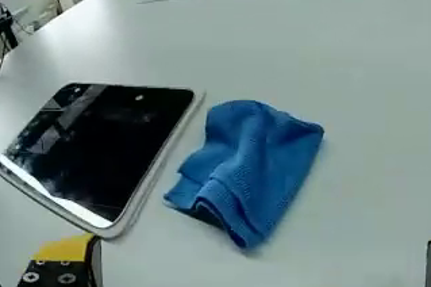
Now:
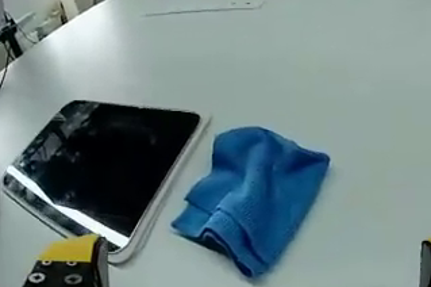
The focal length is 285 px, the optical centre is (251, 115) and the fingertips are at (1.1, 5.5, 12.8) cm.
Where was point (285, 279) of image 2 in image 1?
[281, 252]
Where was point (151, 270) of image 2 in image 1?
[144, 245]
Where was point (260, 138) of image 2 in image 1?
[253, 111]
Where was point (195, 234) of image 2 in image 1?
[187, 206]
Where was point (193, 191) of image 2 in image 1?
[186, 163]
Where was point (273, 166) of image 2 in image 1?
[266, 138]
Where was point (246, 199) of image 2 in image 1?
[239, 168]
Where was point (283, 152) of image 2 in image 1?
[276, 124]
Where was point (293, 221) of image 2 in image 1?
[288, 192]
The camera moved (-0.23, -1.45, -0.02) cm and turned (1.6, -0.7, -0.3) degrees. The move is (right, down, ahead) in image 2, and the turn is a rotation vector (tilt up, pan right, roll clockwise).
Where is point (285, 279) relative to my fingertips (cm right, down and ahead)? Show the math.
Match in image 1: (281, 252)
Lens distortion: too large to triangulate
Depth ≈ 14.8 cm
Right of the camera ≈ 2.0 cm
Down from the camera ≈ 9.7 cm
Offset = (right, down, depth) - fingertips = (2.0, 9.7, 14.8) - (1.1, 5.5, 12.8) = (0.9, 4.2, 2.0) cm
Between the fingers? no
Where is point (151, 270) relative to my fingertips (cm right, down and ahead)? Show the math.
Match in image 1: (144, 245)
Lens distortion: too large to triangulate
Depth ≈ 16.0 cm
Right of the camera ≈ -6.6 cm
Down from the camera ≈ 10.2 cm
Offset = (right, down, depth) - fingertips = (-6.6, 10.2, 16.0) - (1.1, 5.5, 12.8) = (-7.7, 4.7, 3.2) cm
Between the fingers? no
